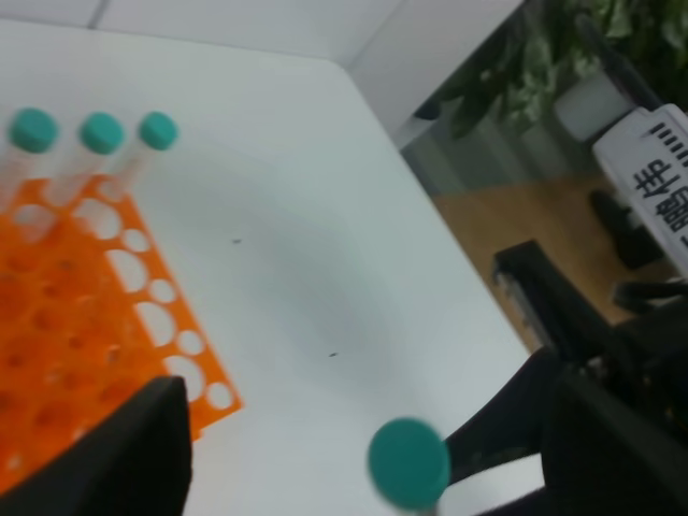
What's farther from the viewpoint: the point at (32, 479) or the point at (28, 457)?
The point at (28, 457).

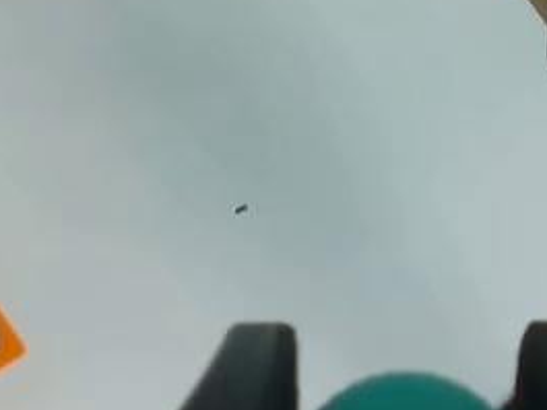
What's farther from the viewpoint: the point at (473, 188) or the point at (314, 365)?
The point at (473, 188).

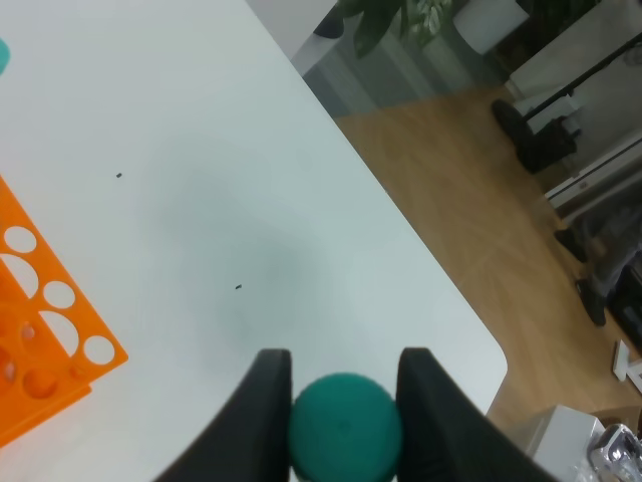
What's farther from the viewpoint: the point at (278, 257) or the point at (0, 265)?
The point at (278, 257).

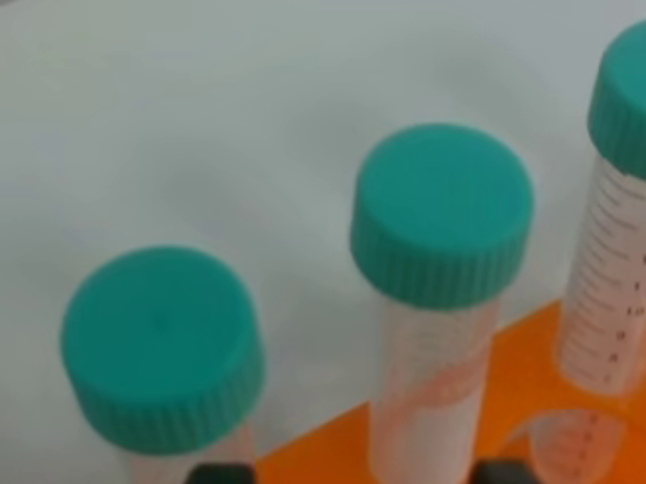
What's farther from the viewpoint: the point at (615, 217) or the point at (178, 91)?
The point at (178, 91).

